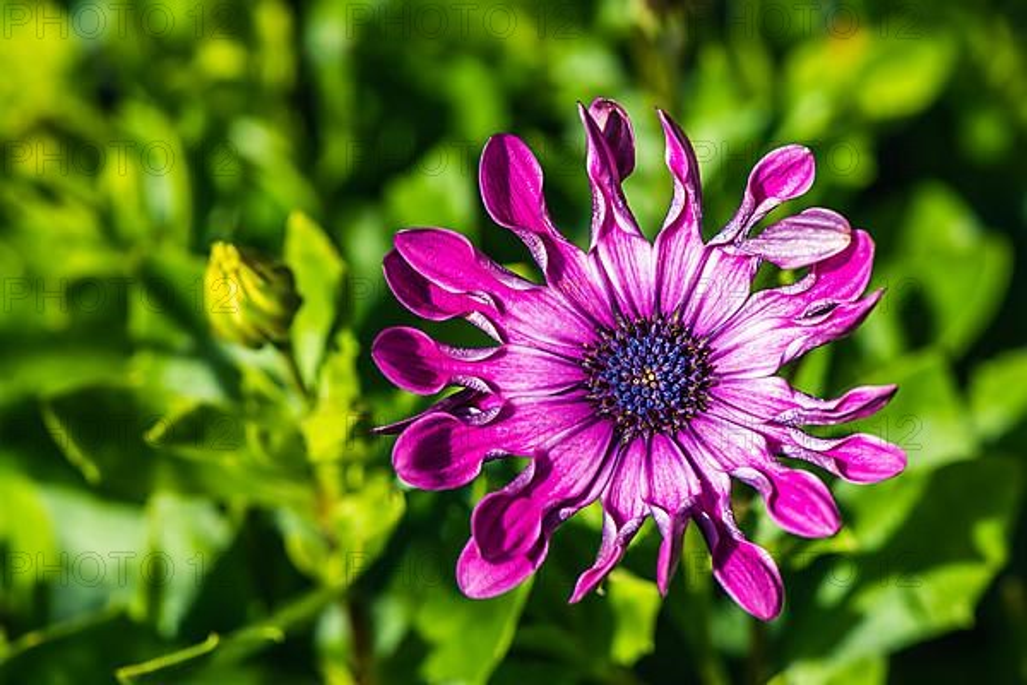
### Please estimate how far pixel (91, 444) lies from the magenta petal seen at (468, 365). (Unit: centimeters)
approximately 6.6 cm

### Along the viewing direction, how far away is the african daisy flower seen at (635, 367)? (Unit: centimeters)
approximately 22.8 cm

### In this picture, how far from the camera is the green leaf seen at (911, 571)? (Unit: centimeters)
approximately 26.2 cm

### Is pixel (897, 103) at a shallower depth than the yellow flower bud?
nope

### What is the distance between the flower center disc seen at (647, 375) and the yellow flower bud seen at (249, 297), measured point to point? (Unit: centimeters)
approximately 4.7 cm

### What depth would a depth sensor at the camera report for the magenta petal seen at (468, 365)? (Unit: centimeters)
approximately 21.4 cm

### The flower center disc closer than 40 cm to the lens?
yep

### Which is farther away in this picture, pixel (11, 252) or pixel (91, 444)?
pixel (11, 252)

